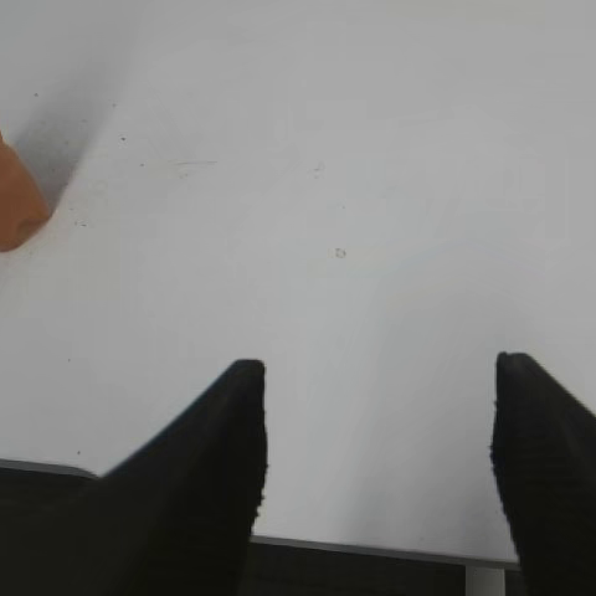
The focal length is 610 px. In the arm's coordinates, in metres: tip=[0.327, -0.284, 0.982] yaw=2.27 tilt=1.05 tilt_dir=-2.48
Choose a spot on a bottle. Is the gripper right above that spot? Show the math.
Bottle: at (8, 200)
Spot straight below the gripper: (350, 585)
Offset right in the image ≈ -0.211 m
Offset up in the image ≈ 0.209 m
Image right, in the arm's axes = (cos(yaw), sin(yaw)) = (cos(2.27), sin(2.27)) = (-0.644, 0.765)
Image up, in the arm's axes = (-sin(yaw), cos(yaw)) = (-0.765, -0.644)
Move = offset right × image right + offset up × image up = -0.211 × (-0.644, 0.765) + 0.209 × (-0.765, -0.644) = (-0.024, -0.296) m
New position = tip + move = (0.327, -0.284) + (-0.024, -0.296) = (0.303, -0.580) m
Length of the move = √((-0.024)² + (-0.296)²) = 0.297 m
Lined up (within 0.02 m)? 0.297 ≥ 0.02, so no
